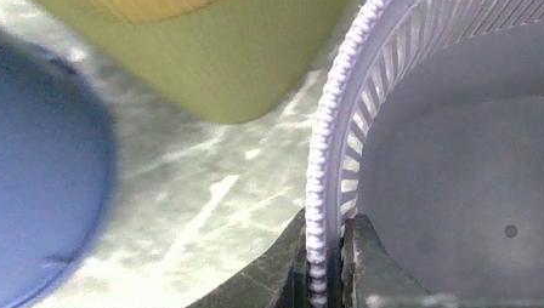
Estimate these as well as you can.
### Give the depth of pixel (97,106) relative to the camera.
It's about 47.1 cm away.

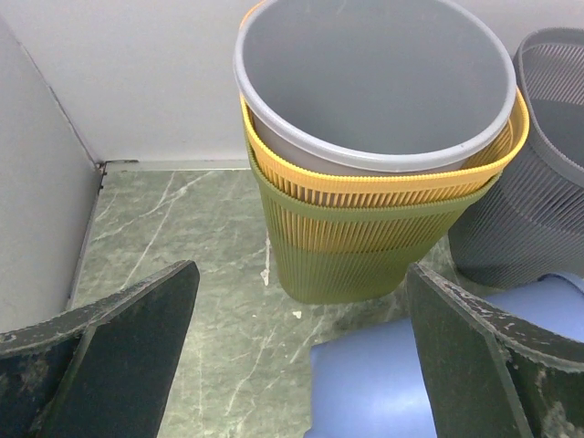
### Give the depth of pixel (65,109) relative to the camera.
It's about 61.9 cm away.

